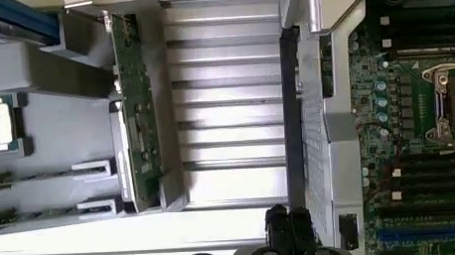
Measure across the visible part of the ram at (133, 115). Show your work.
Real size ≈ 15.7 cm
Endpoints: (119, 16), (146, 208)
Size in the image = sqrt((146 - 119)^2 + (208 - 16)^2) = 194 px
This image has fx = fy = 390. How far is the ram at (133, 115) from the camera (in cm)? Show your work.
Distance from the camera = focal length * real size / size in the image = 390 * 15.7 / 194 = 31.6 cm
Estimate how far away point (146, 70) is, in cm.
35.7
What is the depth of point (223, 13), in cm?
38.2
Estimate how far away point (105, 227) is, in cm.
38.1
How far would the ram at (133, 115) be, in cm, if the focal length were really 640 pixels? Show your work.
Distance from the camera = focal length * real size / size in the image = 640 * 15.7 / 194 = 51.8 cm
